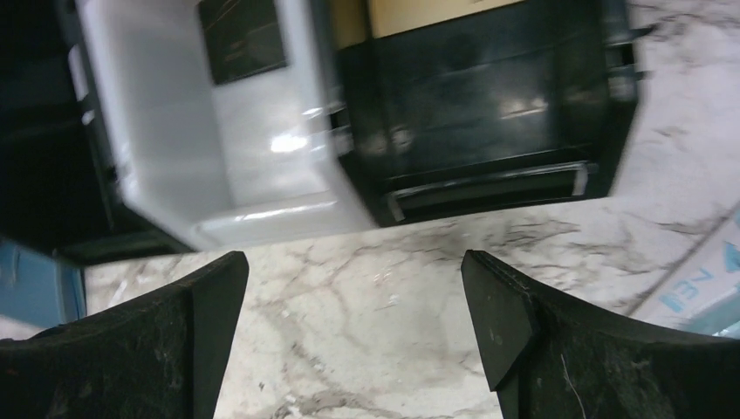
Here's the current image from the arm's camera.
The straight-line distance between the gripper tips and the gold credit card seen at (x=396, y=19) is 0.152 m.
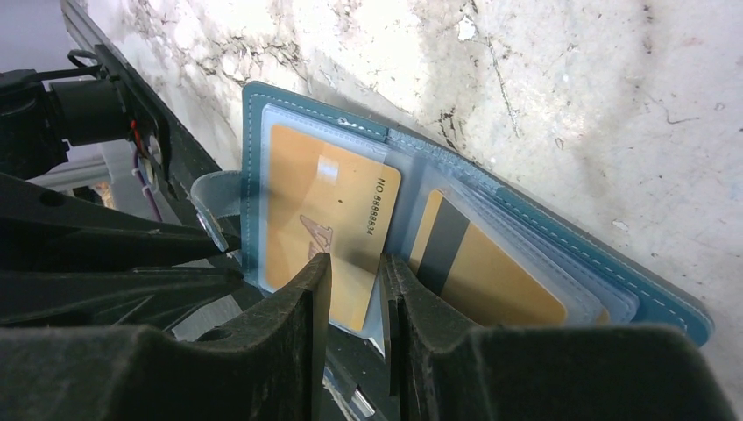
The straight-line distance between the gripper tips and the gold credit card seen at (x=334, y=188) is 0.029 m.
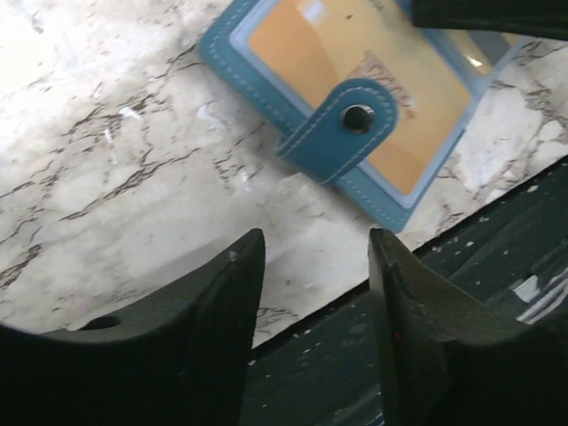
The straight-line distance between the gripper tips and the gold card seen at (x=335, y=33) is 0.073 m.
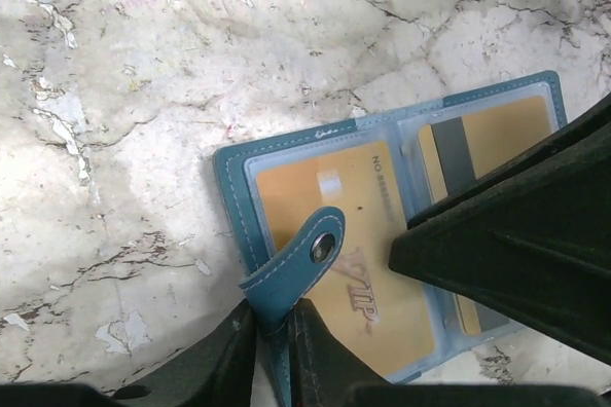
The straight-line distance between the gripper tips and the gold credit card seen at (x=370, y=300) is 0.038 m.
